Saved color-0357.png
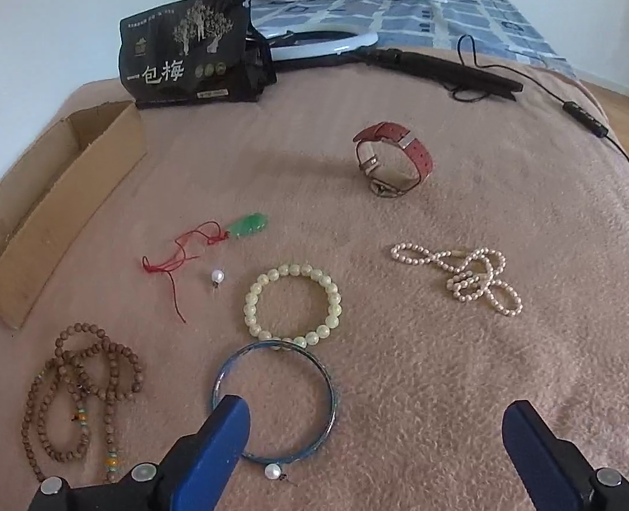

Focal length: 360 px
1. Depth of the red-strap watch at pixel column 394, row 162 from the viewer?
30.4 cm
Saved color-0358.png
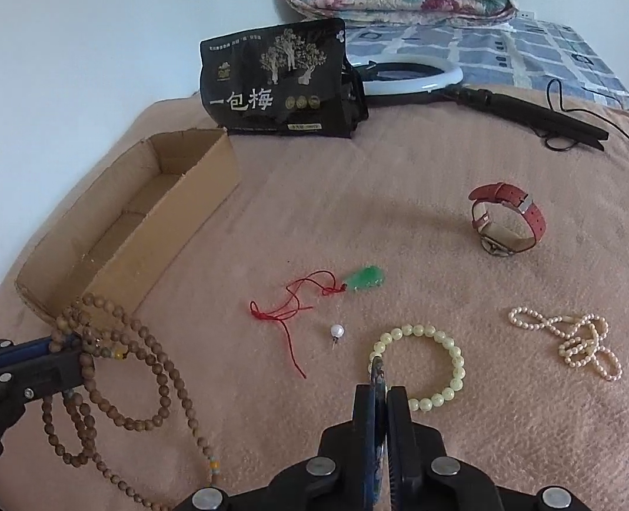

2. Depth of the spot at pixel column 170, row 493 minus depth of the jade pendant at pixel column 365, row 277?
-8.0 cm
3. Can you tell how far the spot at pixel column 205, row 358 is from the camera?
25.4 cm
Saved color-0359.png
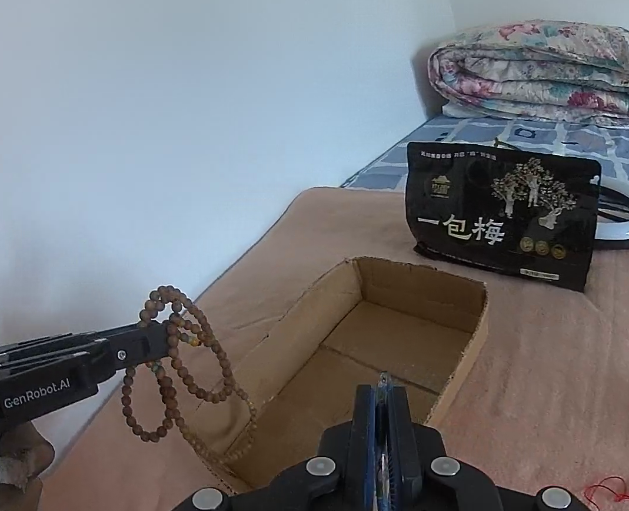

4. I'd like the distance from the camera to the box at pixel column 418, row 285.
35.8 cm
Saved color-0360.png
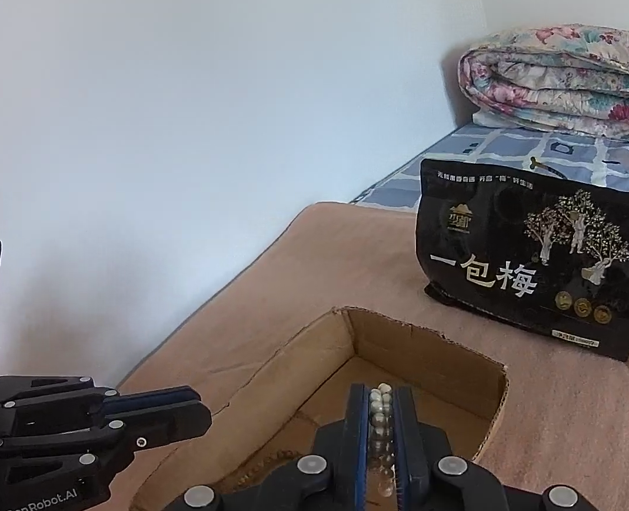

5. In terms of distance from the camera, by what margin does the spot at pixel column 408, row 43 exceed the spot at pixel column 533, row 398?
54.9 cm
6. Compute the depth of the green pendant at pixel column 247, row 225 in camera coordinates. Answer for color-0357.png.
27.1 cm
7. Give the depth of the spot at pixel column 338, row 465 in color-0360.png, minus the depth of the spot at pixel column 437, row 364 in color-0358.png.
-13.6 cm
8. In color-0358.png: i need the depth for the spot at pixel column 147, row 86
70.4 cm
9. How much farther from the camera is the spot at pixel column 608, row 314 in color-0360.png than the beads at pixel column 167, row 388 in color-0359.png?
3.3 cm
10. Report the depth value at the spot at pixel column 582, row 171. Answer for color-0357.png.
28.0 cm
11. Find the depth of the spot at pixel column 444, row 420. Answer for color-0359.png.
26.6 cm
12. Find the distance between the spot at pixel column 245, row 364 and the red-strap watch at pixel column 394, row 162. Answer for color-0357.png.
20.7 cm
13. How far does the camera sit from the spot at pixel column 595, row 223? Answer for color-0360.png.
22.3 cm
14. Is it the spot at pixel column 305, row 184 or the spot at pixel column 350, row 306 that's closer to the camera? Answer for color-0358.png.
The spot at pixel column 350, row 306
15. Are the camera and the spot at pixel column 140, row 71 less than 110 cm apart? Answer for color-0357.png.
Yes
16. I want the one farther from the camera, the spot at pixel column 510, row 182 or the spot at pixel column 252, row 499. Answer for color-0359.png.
The spot at pixel column 510, row 182
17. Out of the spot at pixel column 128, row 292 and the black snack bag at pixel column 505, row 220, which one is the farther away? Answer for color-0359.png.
The spot at pixel column 128, row 292
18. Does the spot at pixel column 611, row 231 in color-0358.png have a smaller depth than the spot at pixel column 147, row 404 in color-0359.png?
Yes
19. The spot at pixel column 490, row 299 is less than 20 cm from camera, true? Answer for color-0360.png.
No
